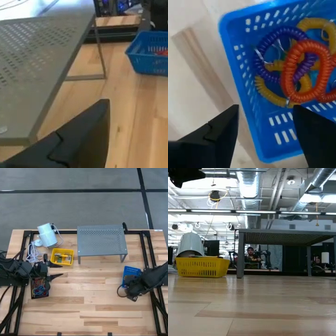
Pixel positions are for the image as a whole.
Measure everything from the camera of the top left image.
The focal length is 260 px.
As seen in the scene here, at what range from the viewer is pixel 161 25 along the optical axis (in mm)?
651

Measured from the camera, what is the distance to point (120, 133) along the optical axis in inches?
17.45

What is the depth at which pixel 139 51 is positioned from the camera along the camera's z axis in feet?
1.976

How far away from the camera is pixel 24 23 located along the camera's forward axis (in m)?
0.527

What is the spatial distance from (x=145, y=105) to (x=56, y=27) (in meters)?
0.217

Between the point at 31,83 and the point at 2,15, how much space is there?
3.625m

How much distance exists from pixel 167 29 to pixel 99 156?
62.3 cm

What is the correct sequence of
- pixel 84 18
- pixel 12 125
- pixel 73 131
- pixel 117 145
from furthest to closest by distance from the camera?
pixel 84 18, pixel 117 145, pixel 12 125, pixel 73 131

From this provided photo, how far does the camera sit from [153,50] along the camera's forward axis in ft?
2.031

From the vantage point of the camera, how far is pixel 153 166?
0.375 m

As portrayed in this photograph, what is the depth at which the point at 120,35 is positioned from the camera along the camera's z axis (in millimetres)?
718

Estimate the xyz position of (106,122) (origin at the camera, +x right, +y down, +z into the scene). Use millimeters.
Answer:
(8, 14, 94)

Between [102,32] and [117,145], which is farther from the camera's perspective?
[102,32]

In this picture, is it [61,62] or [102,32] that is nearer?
[61,62]

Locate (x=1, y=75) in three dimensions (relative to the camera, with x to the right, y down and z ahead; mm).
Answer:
(-108, -13, 376)

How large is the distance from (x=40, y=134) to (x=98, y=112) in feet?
1.365

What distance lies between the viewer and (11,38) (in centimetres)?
48.0
